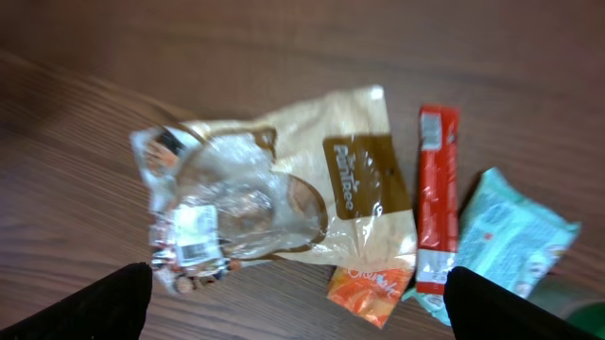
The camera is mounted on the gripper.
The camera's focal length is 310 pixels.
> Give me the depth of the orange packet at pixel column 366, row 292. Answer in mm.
Roughly 248 millimeters.
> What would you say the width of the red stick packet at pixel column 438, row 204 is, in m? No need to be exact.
Roughly 0.03 meters.
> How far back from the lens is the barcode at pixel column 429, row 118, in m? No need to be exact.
Roughly 0.26 meters.
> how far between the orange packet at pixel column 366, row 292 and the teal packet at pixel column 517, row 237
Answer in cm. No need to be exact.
Roughly 12 centimeters.
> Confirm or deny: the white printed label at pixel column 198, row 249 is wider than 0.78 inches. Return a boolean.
True
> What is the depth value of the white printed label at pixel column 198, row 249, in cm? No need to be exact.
Roughly 26 centimeters.
